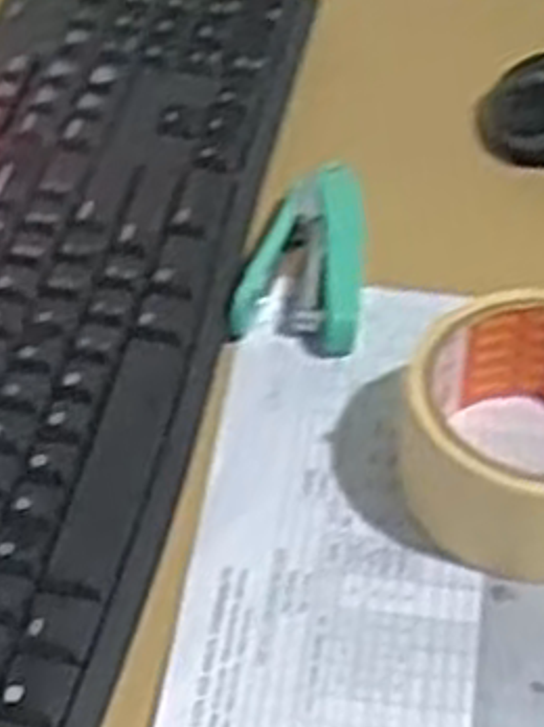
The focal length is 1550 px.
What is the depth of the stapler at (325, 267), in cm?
60.1
